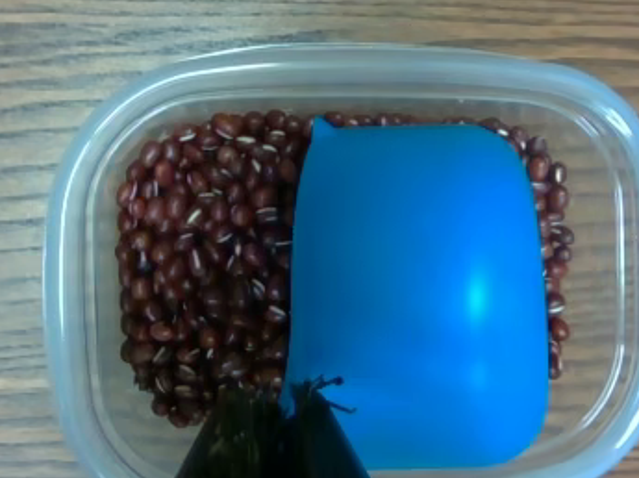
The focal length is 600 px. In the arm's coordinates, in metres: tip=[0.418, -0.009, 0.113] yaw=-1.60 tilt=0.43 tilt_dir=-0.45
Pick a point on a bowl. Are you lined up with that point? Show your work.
Bowl: pixel (306, 80)
Spot straight below the gripper: (239, 317)
Error right in the image ≈ 0.014 m
Error up in the image ≈ 0.062 m
Image right, in the arm's axes = (cos(yaw), sin(yaw)) = (cos(-1.60), sin(-1.60)) = (-0.029, -1.000)
Image up, in the arm's axes = (-sin(yaw), cos(yaw)) = (1.000, -0.029)
Move = error right × image right + error up × image up = 0.014 × (-0.029, -1.000) + 0.062 × (1.000, -0.029) = (0.062, -0.016) m
Target = tip + move = (0.418, -0.009) + (0.062, -0.016) = (0.480, -0.025) m
Length of the move = √(0.062² + (-0.016)²) = 0.064 m
Lined up (within 0.02 m)? 0.064 ≥ 0.02, so no
